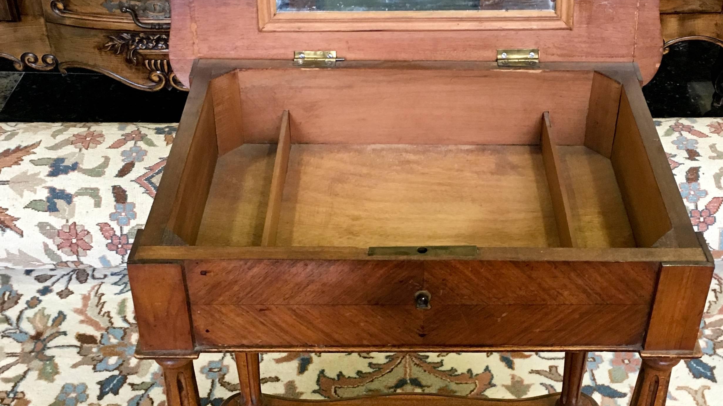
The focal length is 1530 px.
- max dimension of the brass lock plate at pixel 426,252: 9 cm
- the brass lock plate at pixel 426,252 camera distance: 123 cm
